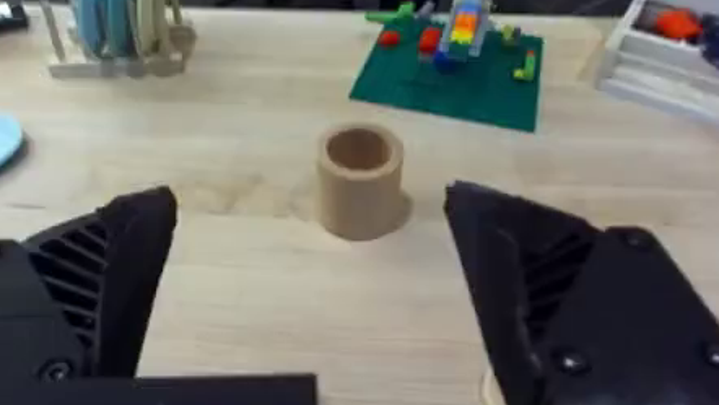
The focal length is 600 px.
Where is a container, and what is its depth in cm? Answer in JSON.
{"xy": [360, 179], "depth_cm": 37.1}
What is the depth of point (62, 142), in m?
0.494
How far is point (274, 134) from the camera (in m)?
0.497
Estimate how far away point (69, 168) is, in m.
0.469
